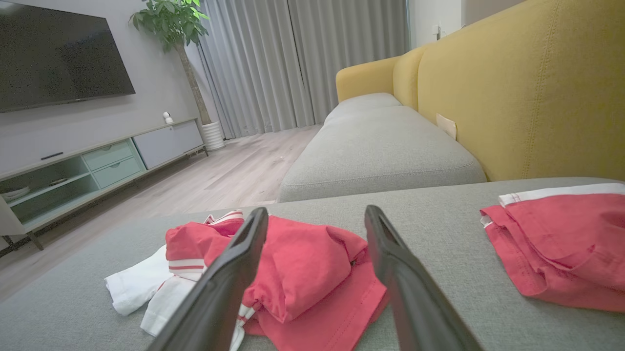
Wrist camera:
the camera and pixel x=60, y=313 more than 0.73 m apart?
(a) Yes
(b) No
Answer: b
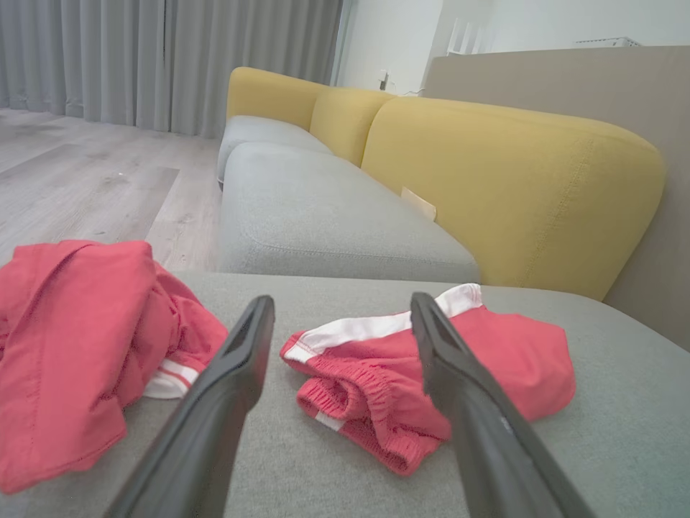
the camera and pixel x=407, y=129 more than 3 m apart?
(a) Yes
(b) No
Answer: b
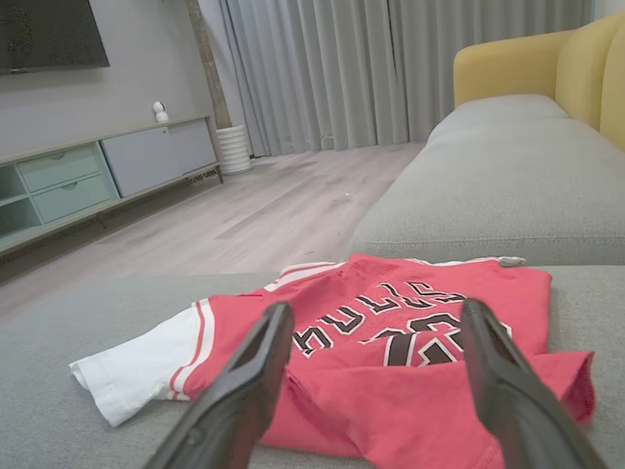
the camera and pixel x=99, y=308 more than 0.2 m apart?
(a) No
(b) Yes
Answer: b
